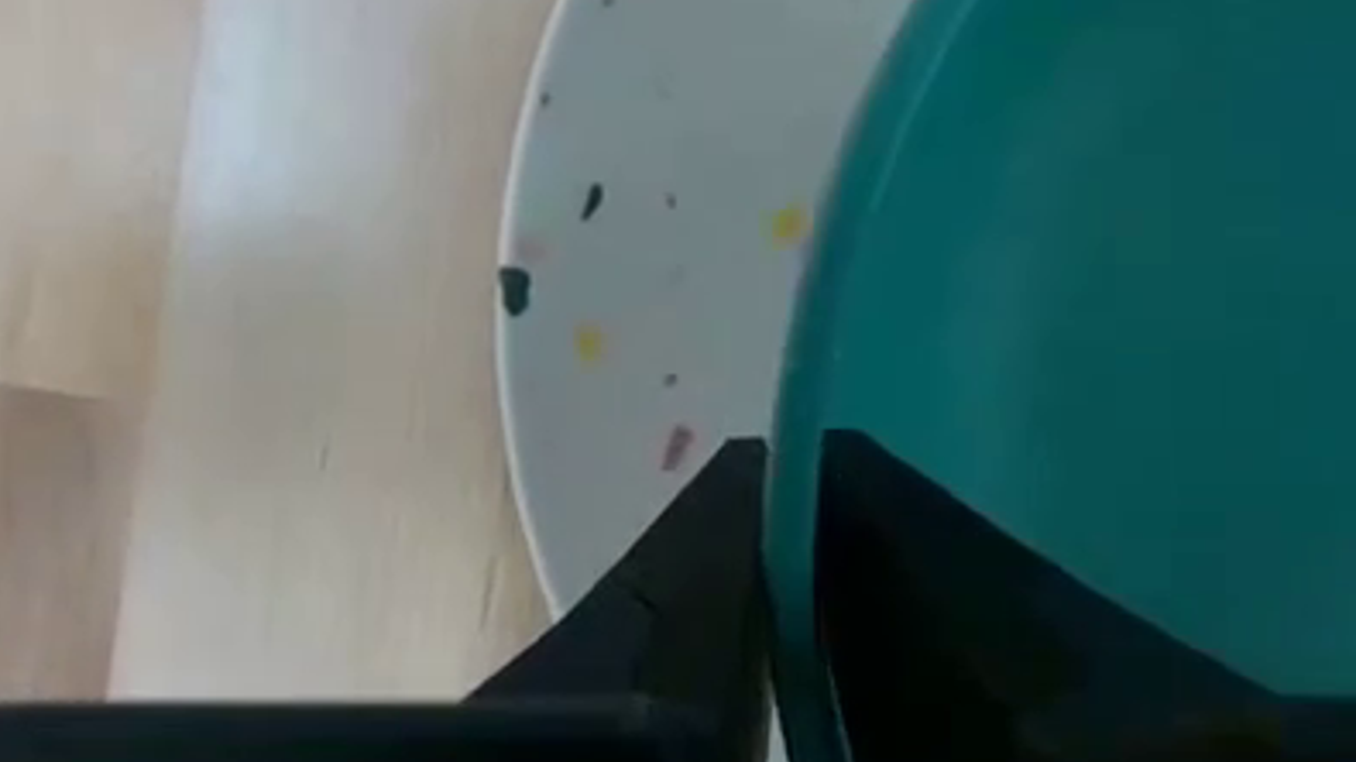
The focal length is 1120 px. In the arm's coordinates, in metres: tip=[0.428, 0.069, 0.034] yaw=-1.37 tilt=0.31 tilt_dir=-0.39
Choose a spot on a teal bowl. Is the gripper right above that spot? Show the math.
Teal bowl: pixel (1289, 293)
Going straight down, the gripper lands at: (726, 418)
Error right in the picture ~ 0.057 m
Error up in the picture ~ 0.017 m
Picture right, in the arm's axes = (cos(yaw), sin(yaw)) = (cos(-1.37), sin(-1.37)) = (0.199, -0.980)
Picture up, in the arm's axes = (-sin(yaw), cos(yaw)) = (0.980, 0.199)
Move = error right * picture right + error up * picture up = 0.057 * (0.199, -0.980) + 0.017 * (0.980, 0.199) = (0.028, -0.052) m
New position = tip + move = (0.428, 0.069) + (0.028, -0.052) = (0.456, 0.017) m
Length of the move = sqrt(0.028**2 + (-0.052)**2) = 0.059 m
Lined up (within 0.02 m)? 0.059 >= 0.02, so no
